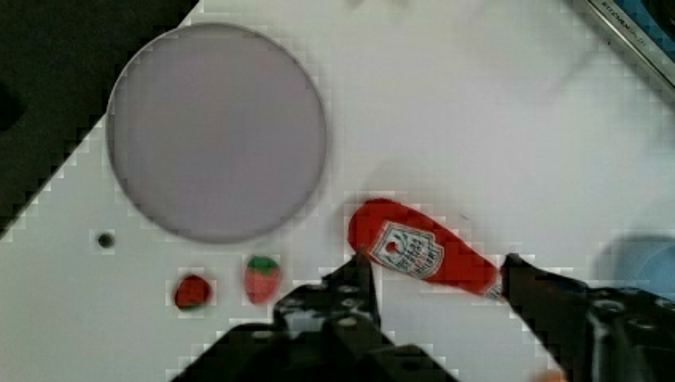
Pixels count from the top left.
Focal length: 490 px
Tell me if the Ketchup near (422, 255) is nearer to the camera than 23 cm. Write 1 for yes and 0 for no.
0
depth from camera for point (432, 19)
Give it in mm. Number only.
604
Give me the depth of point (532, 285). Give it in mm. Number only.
159
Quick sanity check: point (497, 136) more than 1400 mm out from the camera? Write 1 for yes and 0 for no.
0
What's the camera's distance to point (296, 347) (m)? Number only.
0.109
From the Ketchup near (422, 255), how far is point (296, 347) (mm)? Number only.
462
